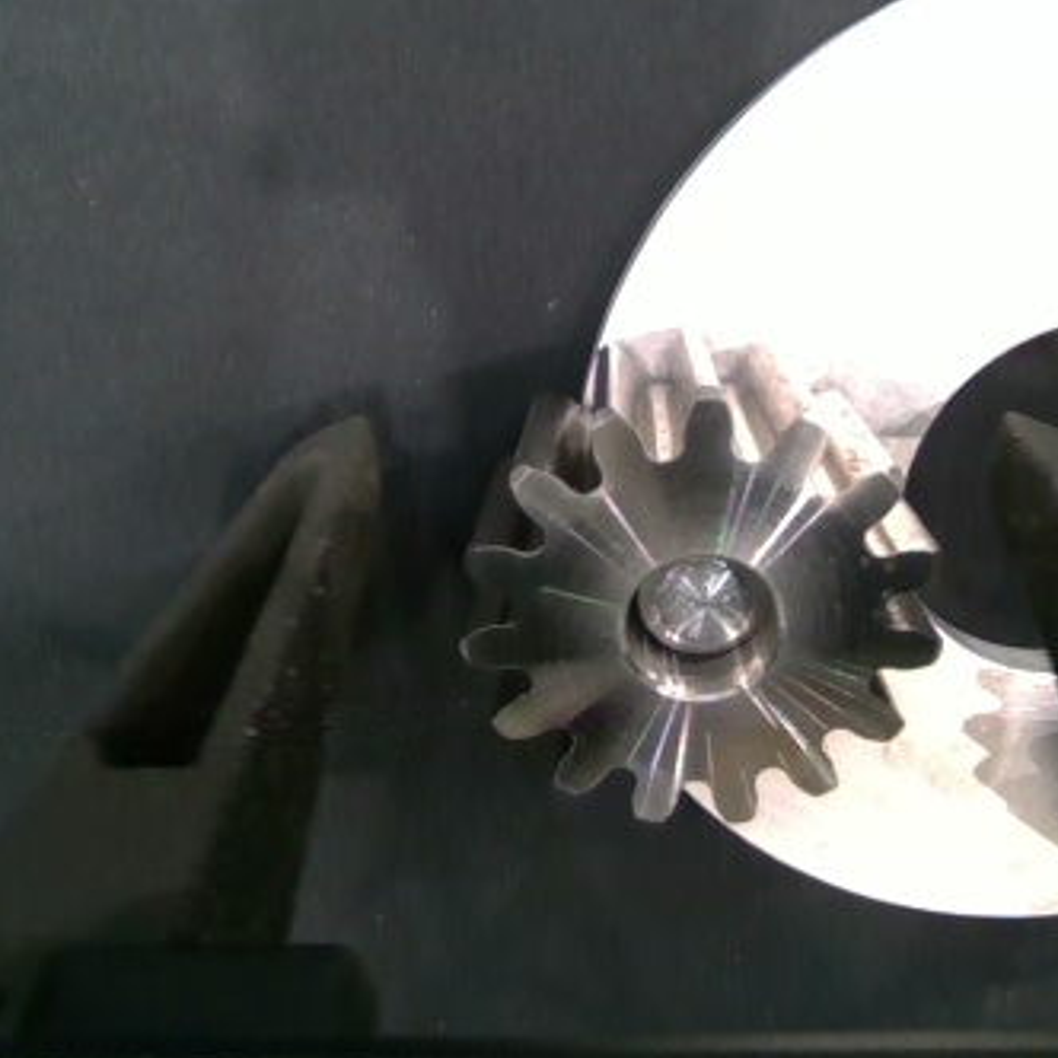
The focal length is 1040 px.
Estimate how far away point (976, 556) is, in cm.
14.5
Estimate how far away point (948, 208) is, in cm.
12.3
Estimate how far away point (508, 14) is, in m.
0.122
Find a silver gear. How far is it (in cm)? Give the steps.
Position in the image: (705, 632)
Edge pixels: (625, 770), (800, 395)
Apparent size = √((800 - 625)² + (770 - 395)²) = 414 px
True size ≈ 4.4 cm
Distance = focal length · true size / apparent size = 1040 · 4.4 / 414 = 11.1 cm
